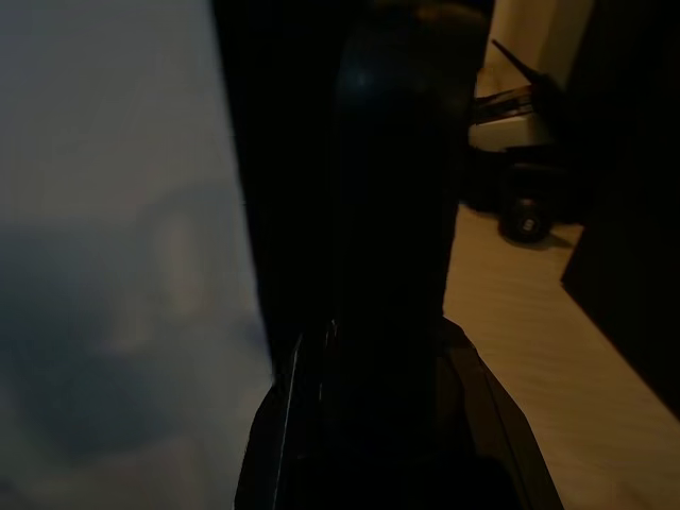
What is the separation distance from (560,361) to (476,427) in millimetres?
932

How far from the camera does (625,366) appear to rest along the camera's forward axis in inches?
34.65

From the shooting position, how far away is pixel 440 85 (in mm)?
52

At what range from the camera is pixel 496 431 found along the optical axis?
0.226 ft

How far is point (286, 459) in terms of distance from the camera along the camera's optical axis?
0.07 meters

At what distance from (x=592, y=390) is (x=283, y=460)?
961mm

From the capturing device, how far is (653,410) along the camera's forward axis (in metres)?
0.83

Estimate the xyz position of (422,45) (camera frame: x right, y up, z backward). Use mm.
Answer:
(10, 25, -52)

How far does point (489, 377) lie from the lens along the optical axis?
7.8 centimetres

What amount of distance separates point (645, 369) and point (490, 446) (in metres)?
1.01

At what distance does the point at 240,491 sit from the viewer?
0.07m

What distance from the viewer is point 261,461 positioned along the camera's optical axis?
67mm

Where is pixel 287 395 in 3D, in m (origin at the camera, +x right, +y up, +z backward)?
(-0.009, -0.026, -0.076)

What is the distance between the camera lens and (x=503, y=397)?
7.5 cm

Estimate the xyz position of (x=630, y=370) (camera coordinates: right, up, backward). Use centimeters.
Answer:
(59.6, -24.8, -87.4)

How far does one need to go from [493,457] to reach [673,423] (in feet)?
3.34

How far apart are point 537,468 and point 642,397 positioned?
39.19 inches

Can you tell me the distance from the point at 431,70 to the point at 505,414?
56 millimetres
